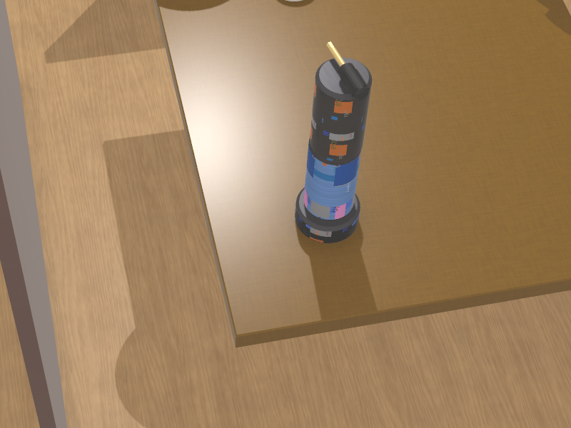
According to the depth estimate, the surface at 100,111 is 8.6 feet from the camera.
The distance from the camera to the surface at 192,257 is 7.9 feet.
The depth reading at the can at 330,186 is 5.2 feet.
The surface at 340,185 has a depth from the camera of 5.2 feet.
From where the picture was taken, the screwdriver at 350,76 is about 4.8 feet away.
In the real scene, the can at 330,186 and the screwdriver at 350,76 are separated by 0.6 feet, point to point.
